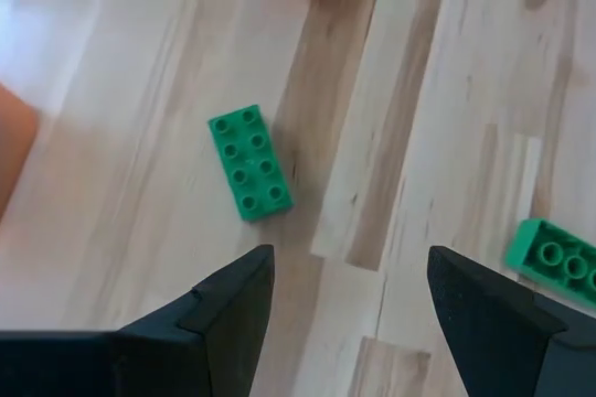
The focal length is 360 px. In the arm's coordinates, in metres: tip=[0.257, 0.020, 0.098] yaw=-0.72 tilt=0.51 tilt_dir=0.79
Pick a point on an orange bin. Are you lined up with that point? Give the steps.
Orange bin: at (2, 116)
Spot straight below the gripper: (335, 262)
Error right in the image ~ -0.185 m
Error up in the image ~ 0.079 m
Image right, in the arm's axes = (cos(yaw), sin(yaw)) = (cos(-0.72), sin(-0.72)) = (0.752, -0.659)
Image up, in the arm's axes = (-sin(yaw), cos(yaw)) = (0.659, 0.752)
Move = error right * image right + error up * image up = -0.185 * (0.752, -0.659) + 0.079 * (0.659, 0.752) = (-0.087, 0.181) m
Target = tip + move = (0.257, 0.020) + (-0.087, 0.181) = (0.170, 0.201) m
Length of the move = sqrt((-0.087)**2 + 0.181**2) = 0.201 m
Lined up (within 0.02 m)? 0.201 >= 0.02, so no
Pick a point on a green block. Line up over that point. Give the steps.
Green block: at (551, 257)
Spot straight below the gripper: (335, 262)
Error right in the image ~ 0.127 m
Error up in the image ~ 0.002 m
Image right, in the arm's axes = (cos(yaw), sin(yaw)) = (cos(-0.72), sin(-0.72)) = (0.752, -0.659)
Image up, in the arm's axes = (-sin(yaw), cos(yaw)) = (0.659, 0.752)
Move = error right * image right + error up * image up = 0.127 * (0.752, -0.659) + 0.002 * (0.659, 0.752) = (0.097, -0.082) m
Target = tip + move = (0.257, 0.020) + (0.097, -0.082) = (0.354, -0.062) m
Length of the move = sqrt(0.097**2 + (-0.082)**2) = 0.127 m
Lined up before the move (within 0.02 m)? 0.127 >= 0.02, so no
